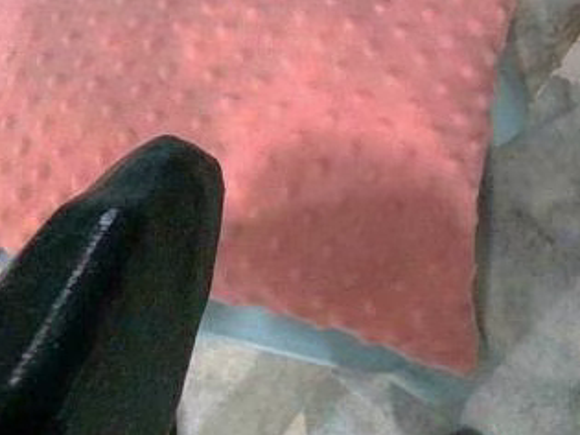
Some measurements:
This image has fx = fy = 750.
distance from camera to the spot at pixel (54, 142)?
About 0.430m.
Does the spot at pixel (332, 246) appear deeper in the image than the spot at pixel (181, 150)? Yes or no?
Yes.
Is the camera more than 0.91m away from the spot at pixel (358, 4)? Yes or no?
No.
